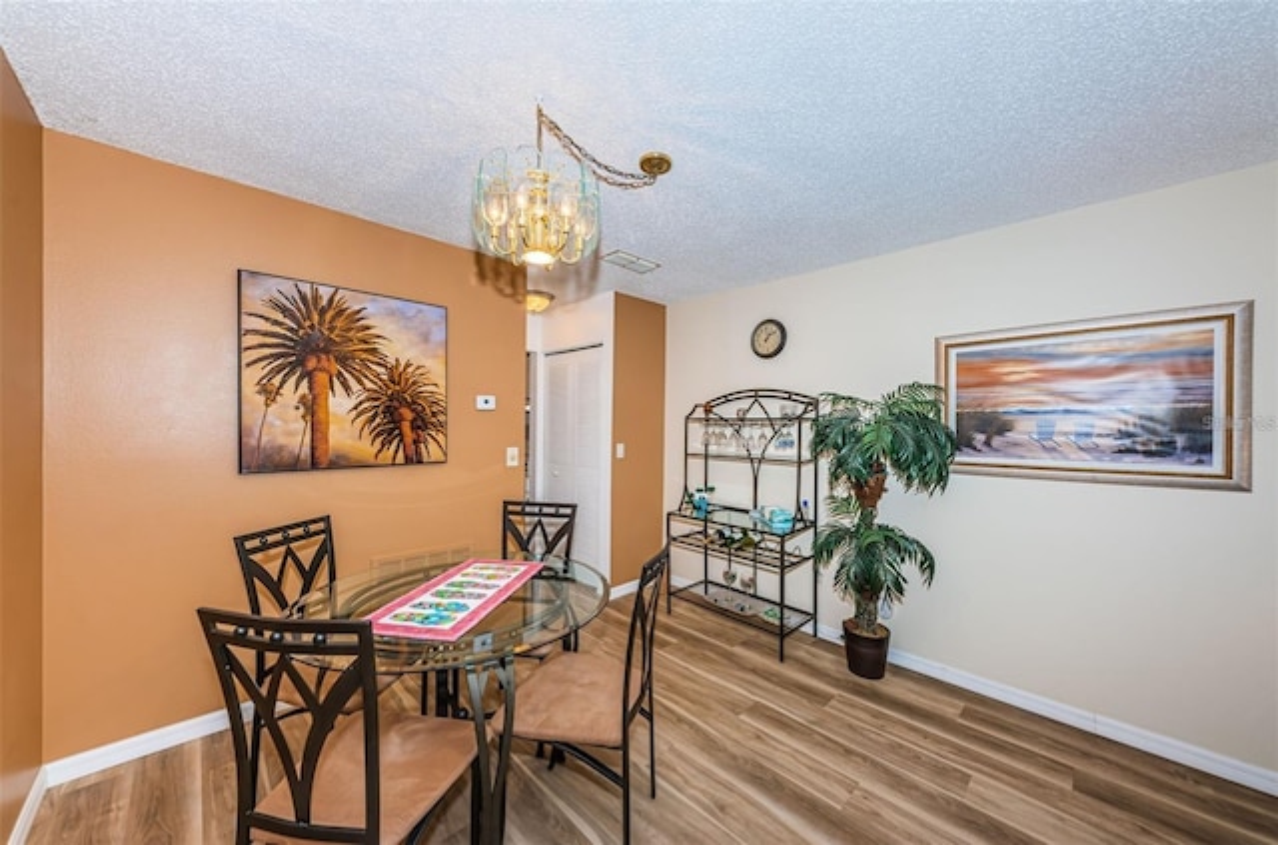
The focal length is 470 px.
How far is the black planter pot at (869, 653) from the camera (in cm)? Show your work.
Opposite edges: (876, 623), (876, 681)
True size ≈ 33.3 cm
Apparent size = 681 - 623 = 58 px
Depth = focal length × true size / apparent size = 470 × 33.3 / 58 = 269.8 cm
